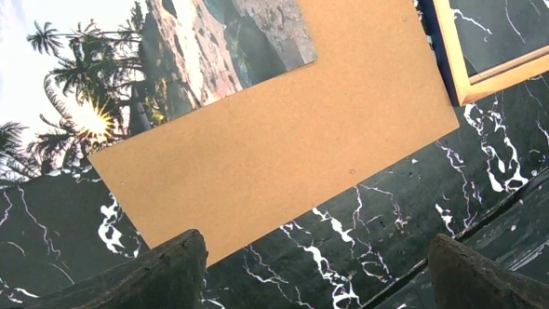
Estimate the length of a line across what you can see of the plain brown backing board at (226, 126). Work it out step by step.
Physical size ≈ 30.1 cm
Opposite edges: (112, 190), (418, 20)
Apparent size = sqrt((418 - 112)^2 + (190 - 20)^2) = 350 px
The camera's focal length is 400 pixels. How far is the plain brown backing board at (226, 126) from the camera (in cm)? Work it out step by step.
Distance = focal length * physical size / apparent size = 400 * 30.1 / 350 = 34.4 cm
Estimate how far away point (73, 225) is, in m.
0.330
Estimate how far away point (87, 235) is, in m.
0.334
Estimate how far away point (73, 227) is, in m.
0.330
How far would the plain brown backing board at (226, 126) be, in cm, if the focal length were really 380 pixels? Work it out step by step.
Distance = focal length * physical size / apparent size = 380 * 30.1 / 350 = 32.7 cm
